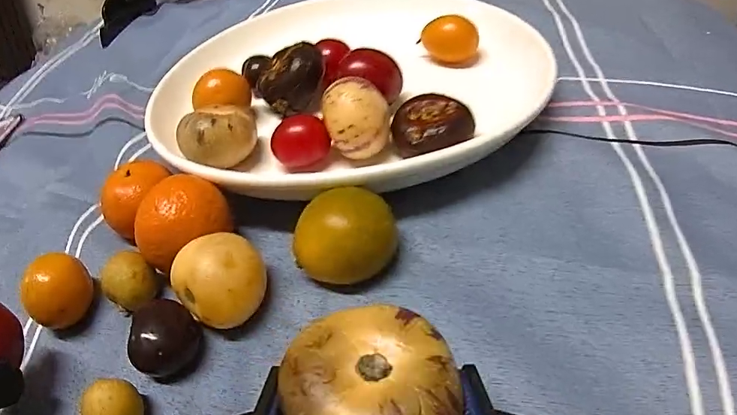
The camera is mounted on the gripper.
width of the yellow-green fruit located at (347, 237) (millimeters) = 40
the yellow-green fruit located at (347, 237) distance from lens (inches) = 6.7
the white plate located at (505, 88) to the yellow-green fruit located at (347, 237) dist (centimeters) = 15.9
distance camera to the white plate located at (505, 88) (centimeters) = 25.9
